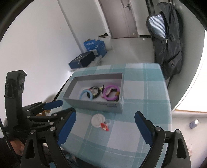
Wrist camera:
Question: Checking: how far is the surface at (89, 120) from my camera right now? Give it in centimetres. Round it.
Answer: 22

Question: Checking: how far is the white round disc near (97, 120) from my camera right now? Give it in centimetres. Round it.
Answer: 22

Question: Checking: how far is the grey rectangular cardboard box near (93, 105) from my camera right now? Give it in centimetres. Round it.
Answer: 21

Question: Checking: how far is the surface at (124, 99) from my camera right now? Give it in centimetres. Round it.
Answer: 24

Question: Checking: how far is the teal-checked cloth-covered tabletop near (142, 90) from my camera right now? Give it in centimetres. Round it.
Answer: 23

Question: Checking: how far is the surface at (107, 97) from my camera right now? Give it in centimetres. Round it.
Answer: 24

